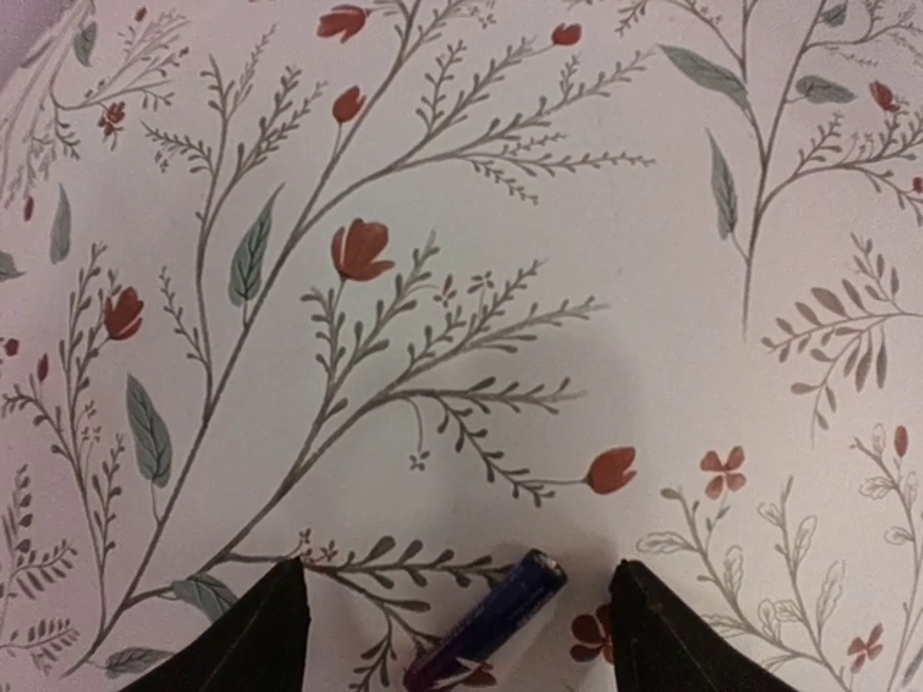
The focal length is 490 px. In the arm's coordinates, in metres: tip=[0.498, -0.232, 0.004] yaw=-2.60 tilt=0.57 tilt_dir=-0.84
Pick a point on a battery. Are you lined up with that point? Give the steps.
Battery: at (530, 584)
Spot straight below the gripper: (461, 579)
Gap right in the picture ≈ 0.015 m
Gap up in the picture ≈ 0.003 m
Picture right, in the arm's axes = (cos(yaw), sin(yaw)) = (cos(-2.60), sin(-2.60)) = (-0.857, -0.516)
Picture up, in the arm's axes = (-sin(yaw), cos(yaw)) = (0.516, -0.857)
Move = gap right * picture right + gap up * picture up = 0.015 * (-0.857, -0.516) + 0.003 * (0.516, -0.857) = (-0.011, -0.010) m
Target = tip + move = (0.498, -0.232) + (-0.011, -0.010) = (0.487, -0.242) m
Distance to move = sqrt((-0.011)^2 + (-0.010)^2) = 0.015 m
Lined up (within 0.02 m)? 0.015 < 0.02, so yes
